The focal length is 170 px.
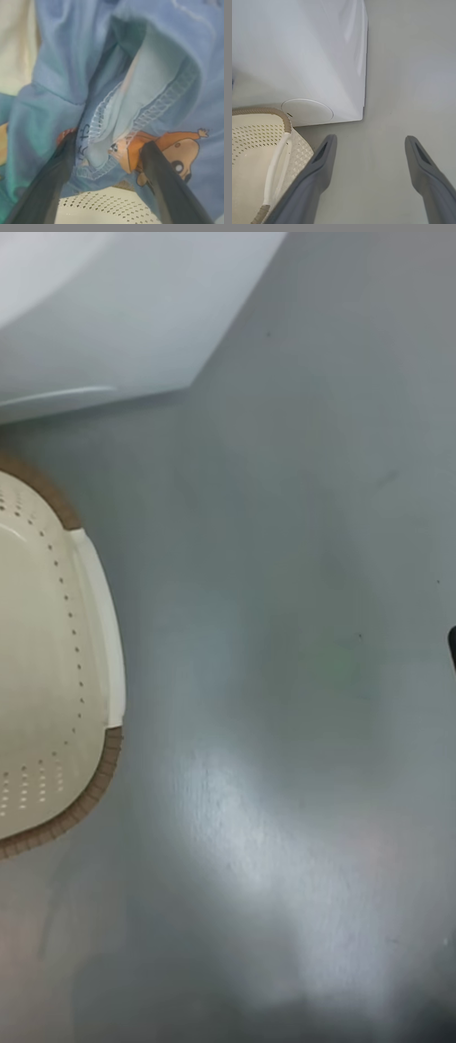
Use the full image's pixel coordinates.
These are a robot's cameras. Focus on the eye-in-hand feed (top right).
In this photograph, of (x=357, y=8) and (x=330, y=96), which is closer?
(x=330, y=96)

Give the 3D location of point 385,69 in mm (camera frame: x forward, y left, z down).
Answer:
(485, -120, -123)

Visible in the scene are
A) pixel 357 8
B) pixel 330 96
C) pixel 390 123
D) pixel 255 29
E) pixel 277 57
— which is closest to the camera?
pixel 255 29

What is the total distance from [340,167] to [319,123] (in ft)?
0.396

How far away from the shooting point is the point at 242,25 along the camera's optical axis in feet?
0.718

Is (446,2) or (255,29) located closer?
(255,29)

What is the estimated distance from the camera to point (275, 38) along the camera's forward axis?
23.1cm

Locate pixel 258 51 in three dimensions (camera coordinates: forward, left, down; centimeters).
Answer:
(25.2, 11.7, -8.4)

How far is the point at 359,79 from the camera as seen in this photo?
0.404 meters

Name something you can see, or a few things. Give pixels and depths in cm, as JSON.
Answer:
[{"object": "round cover", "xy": [307, 111], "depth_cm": 38.7}, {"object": "washing machine", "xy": [281, 38], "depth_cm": 23.1}]

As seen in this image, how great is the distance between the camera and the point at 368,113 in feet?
1.410

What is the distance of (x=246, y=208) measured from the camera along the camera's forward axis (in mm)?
418

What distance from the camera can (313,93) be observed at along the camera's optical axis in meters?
0.331

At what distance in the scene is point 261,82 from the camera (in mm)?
312

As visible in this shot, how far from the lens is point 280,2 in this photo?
19.0 centimetres

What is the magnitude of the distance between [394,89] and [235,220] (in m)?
0.483

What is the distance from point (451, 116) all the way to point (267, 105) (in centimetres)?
39.6

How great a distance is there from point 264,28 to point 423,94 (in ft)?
1.150
